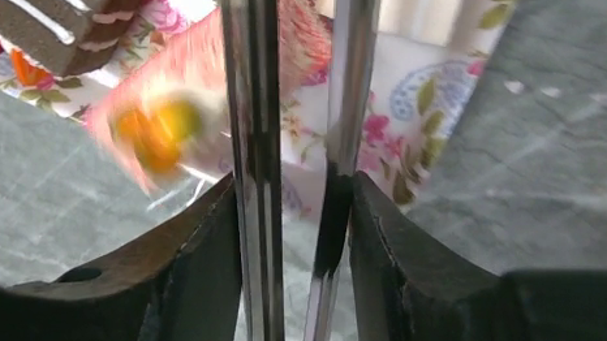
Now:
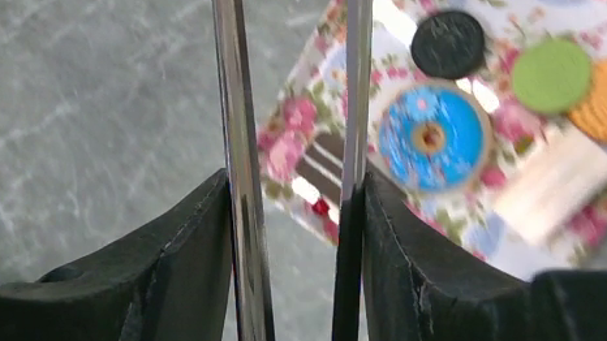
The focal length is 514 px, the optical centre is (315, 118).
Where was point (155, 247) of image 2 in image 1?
on the gripper
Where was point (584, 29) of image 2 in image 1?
out of view
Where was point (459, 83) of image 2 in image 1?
out of view
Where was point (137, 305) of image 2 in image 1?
on the gripper
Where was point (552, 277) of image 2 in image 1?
on the gripper
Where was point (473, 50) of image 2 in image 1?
out of view
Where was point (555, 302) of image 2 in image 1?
on the gripper
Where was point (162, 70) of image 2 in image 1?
out of view
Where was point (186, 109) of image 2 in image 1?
out of view
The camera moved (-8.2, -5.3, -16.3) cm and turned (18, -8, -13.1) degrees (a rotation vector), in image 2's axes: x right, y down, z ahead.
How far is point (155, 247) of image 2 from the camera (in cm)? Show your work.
Match in image 1: it moves with the camera, so can't triangulate
Depth ≈ 8.8 cm
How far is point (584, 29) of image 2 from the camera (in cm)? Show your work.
Match in image 1: out of view, so can't triangulate
Depth ≈ 30.4 cm
